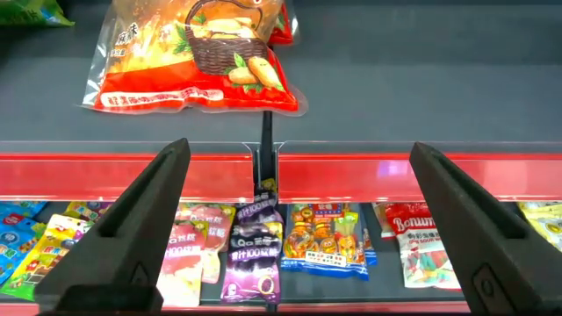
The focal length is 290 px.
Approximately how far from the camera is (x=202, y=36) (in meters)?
0.230

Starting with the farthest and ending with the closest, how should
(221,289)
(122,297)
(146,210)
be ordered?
1. (221,289)
2. (146,210)
3. (122,297)

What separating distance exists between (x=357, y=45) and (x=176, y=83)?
0.711 ft

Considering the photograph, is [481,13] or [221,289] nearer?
[481,13]

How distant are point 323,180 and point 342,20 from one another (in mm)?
265

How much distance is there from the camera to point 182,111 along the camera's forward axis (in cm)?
25.5

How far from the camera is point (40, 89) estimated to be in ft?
0.928

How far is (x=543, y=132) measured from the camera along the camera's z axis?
237mm

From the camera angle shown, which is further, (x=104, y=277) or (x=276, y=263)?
(x=276, y=263)

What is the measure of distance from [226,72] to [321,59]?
0.126 m

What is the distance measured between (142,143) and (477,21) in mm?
442

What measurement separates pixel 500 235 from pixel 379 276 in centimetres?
53.3

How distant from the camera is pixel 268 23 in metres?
0.264

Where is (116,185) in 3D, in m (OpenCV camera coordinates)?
(-0.132, 0.018, 0.228)

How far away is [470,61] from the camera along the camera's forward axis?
0.314 meters

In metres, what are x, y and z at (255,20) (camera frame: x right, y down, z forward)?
(-0.021, -0.121, 0.240)

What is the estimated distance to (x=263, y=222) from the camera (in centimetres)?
59.6

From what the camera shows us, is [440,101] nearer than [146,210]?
No

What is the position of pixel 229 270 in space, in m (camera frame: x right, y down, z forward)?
(-0.097, 0.206, 0.549)

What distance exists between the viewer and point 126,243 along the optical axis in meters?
0.073

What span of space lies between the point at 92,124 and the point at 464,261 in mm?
281

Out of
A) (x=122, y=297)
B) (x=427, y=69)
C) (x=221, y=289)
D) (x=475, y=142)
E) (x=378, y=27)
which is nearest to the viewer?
(x=122, y=297)

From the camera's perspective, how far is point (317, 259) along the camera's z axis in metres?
0.550
